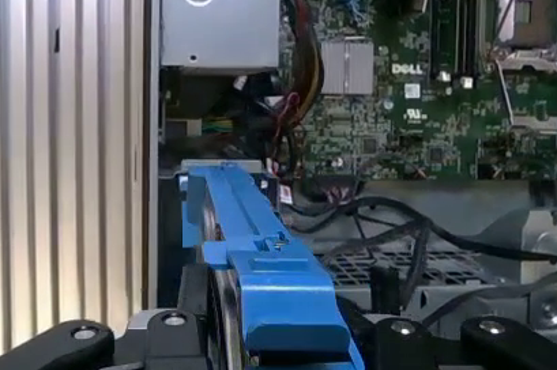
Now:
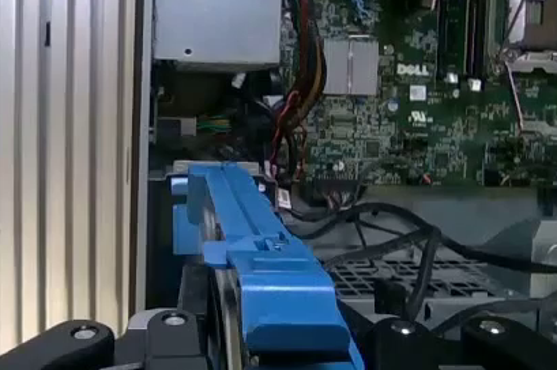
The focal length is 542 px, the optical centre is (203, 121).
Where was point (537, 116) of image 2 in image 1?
[527, 111]
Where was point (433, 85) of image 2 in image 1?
[427, 83]
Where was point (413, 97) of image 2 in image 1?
[408, 95]
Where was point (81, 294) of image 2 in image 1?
[92, 288]
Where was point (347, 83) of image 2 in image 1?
[344, 83]
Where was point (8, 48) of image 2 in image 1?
[20, 54]
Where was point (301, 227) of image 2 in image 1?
[302, 222]
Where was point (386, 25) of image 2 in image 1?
[380, 27]
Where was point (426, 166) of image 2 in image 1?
[422, 161]
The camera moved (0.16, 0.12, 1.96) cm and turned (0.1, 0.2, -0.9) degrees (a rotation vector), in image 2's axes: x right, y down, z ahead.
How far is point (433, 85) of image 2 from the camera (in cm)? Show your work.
In image 1: (427, 83)
Lens distortion: small
Without the rotation = (427, 83) rotated by (-0.1, -0.2, 0.9) degrees = (425, 88)
Shift in x = 425 - 433 = -8 px, too small to triangulate
Depth by eye ~ 43.2 cm
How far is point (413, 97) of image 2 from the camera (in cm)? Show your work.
In image 1: (408, 95)
Lens distortion: small
Without the rotation = (408, 95) rotated by (-0.1, -0.2, 0.9) degrees = (406, 99)
Shift in x = 406 - 413 = -7 px, too small to triangulate
Depth by eye ~ 43.0 cm
